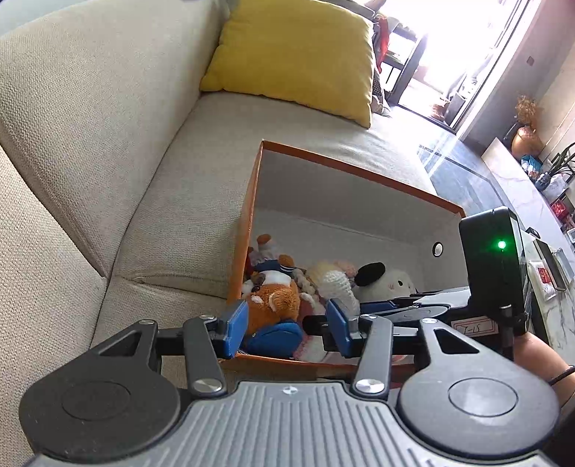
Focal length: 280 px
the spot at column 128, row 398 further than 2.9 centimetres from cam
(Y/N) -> Y
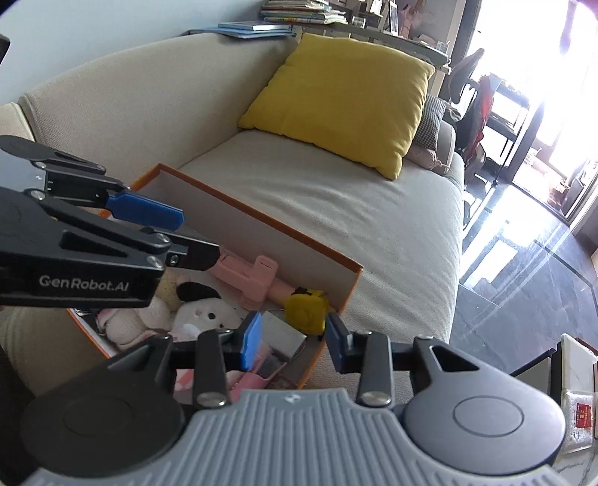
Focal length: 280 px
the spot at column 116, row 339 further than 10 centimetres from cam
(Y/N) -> Y
